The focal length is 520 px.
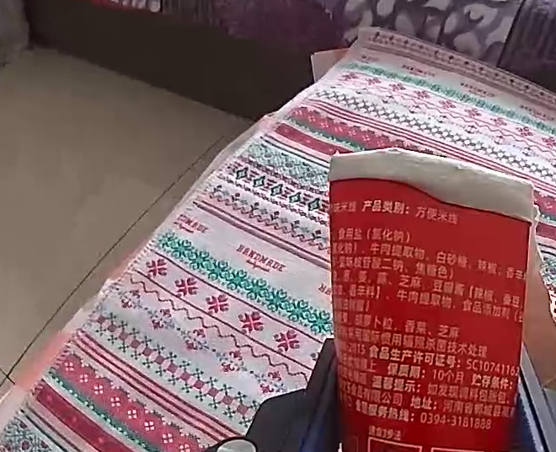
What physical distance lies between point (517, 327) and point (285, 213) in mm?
332

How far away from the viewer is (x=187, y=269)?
1.264 ft

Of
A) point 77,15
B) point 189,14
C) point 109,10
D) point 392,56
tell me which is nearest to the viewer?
point 392,56

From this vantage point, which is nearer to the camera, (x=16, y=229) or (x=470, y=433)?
(x=470, y=433)

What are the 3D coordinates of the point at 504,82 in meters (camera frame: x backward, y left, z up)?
(-0.537, -0.252, 0.167)

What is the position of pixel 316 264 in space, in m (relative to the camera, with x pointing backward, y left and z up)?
(-0.385, -0.028, -0.028)

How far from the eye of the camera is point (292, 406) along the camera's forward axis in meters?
0.094

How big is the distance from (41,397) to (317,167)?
0.295 m

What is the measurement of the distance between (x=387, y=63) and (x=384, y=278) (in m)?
0.526

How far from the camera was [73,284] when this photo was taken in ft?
2.377

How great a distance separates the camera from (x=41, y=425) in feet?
1.005

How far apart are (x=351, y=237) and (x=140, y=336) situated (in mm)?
288

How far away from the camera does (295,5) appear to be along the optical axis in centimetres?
68.1

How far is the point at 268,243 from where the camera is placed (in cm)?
39.9

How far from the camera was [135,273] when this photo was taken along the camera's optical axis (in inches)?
15.01

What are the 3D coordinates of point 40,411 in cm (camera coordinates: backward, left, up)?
(-31.2, 16.9, -12.0)

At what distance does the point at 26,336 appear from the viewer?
2.181 ft

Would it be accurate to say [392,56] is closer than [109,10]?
Yes

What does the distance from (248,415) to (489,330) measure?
0.251m

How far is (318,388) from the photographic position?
0.099m

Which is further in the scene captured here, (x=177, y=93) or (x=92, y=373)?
(x=177, y=93)

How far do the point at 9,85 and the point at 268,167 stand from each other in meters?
0.935

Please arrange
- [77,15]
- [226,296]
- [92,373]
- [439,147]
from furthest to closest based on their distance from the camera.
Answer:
[77,15] → [439,147] → [226,296] → [92,373]
